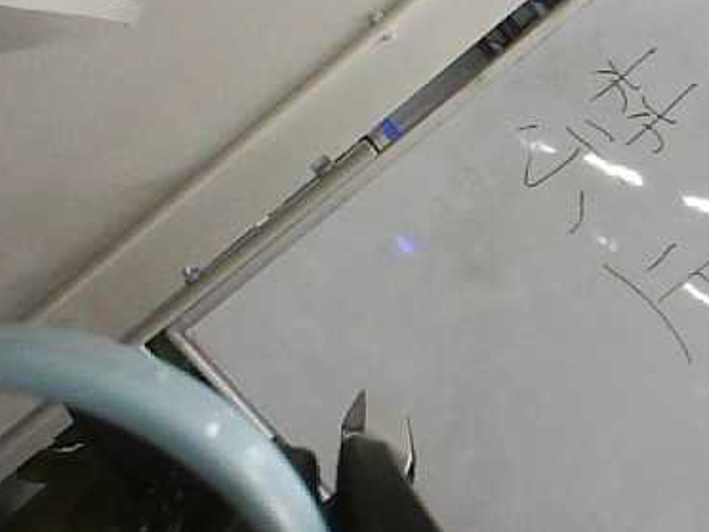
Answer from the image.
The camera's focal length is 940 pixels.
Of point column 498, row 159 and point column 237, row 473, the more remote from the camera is point column 498, row 159.
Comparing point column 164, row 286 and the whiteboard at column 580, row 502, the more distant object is point column 164, row 286.
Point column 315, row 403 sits 1080 mm from the camera.
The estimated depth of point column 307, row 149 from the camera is 1289 mm.
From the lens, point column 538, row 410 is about 1088 mm away.
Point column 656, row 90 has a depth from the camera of 1028 mm.
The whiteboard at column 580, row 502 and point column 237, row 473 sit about 1097 mm from each other.
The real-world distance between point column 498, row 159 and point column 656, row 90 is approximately 184 mm.
